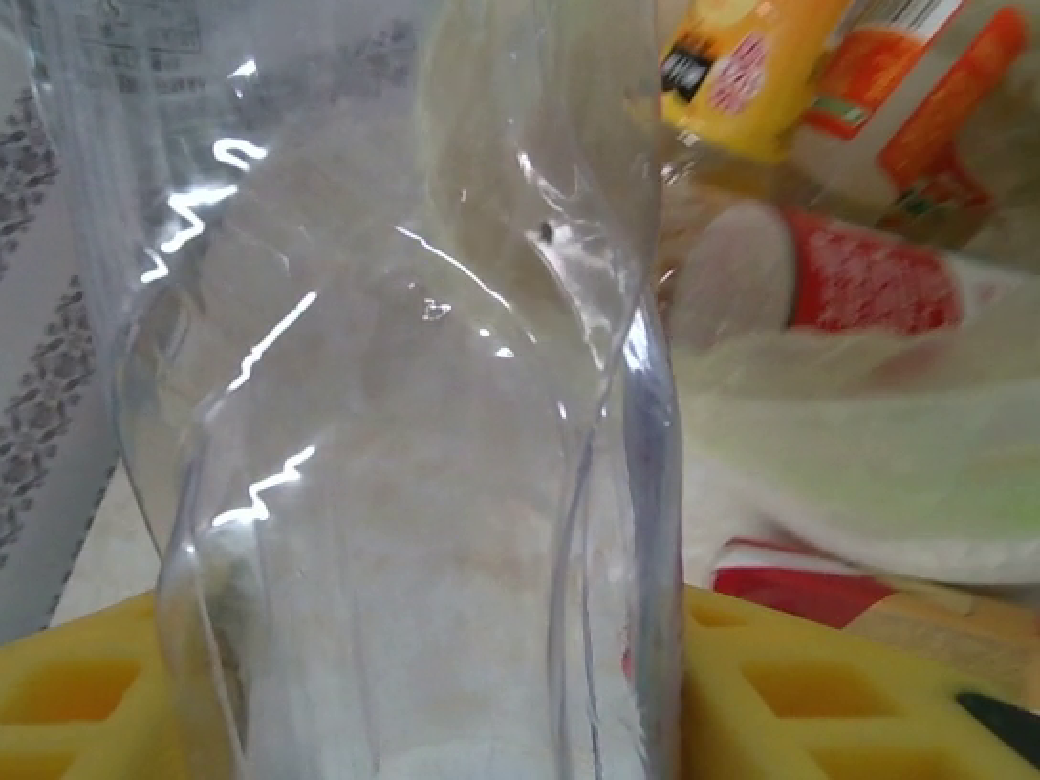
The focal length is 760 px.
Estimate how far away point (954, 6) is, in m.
0.29
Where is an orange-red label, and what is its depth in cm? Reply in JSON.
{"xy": [943, 111], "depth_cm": 29.0}
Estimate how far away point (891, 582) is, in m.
0.33
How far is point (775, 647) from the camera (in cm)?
7.1
